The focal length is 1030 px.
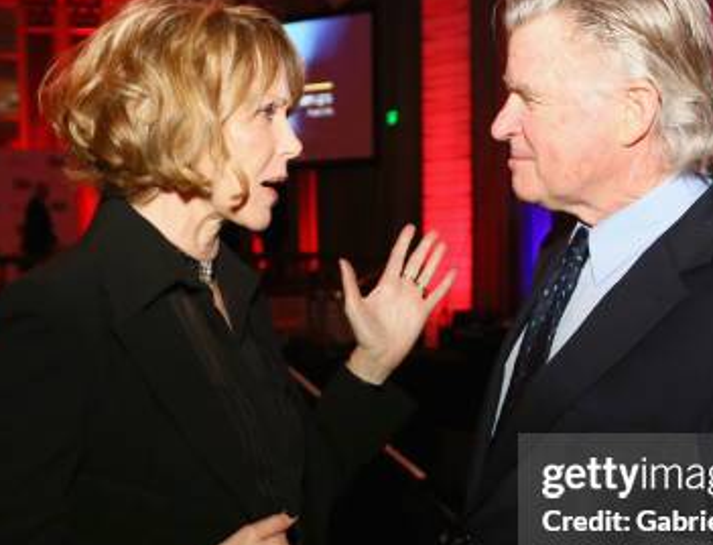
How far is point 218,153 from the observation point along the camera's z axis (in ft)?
4.83

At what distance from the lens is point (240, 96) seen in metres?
1.49

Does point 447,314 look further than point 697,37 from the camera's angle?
Yes

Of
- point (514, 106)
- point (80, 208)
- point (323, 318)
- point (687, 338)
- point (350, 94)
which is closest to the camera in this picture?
point (687, 338)

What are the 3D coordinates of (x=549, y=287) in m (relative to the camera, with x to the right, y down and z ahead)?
(0.31, 0.02, 1.62)

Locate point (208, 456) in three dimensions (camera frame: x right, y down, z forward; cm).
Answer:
(-20, 25, 138)

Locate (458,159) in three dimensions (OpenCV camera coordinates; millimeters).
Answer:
(1117, -1231, 11363)

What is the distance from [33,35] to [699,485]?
1546 centimetres

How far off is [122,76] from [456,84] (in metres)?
10.1

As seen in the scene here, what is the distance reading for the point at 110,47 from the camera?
4.84 ft

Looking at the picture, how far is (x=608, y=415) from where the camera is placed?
51.6 inches

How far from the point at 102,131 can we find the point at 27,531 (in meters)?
0.56

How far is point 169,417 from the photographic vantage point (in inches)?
54.3

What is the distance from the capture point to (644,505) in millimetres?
1285

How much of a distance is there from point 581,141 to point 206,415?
2.14ft

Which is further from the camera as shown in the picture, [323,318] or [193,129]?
[323,318]

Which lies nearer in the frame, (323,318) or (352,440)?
(352,440)

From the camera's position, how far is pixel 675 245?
1361 mm

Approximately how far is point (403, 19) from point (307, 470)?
12791 mm

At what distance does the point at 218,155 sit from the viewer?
148 centimetres

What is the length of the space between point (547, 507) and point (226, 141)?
679 mm

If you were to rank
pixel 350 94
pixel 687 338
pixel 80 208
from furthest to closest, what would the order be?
pixel 80 208 → pixel 350 94 → pixel 687 338

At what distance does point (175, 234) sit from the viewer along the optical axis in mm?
1548
